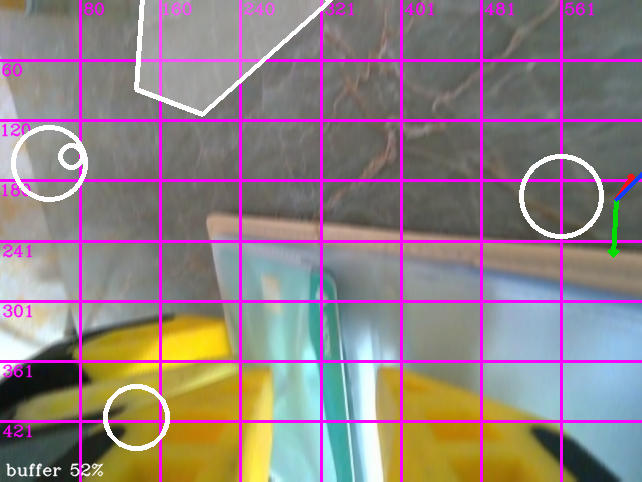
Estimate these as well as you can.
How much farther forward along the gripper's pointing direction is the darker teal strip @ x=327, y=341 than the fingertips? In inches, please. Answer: 0.6
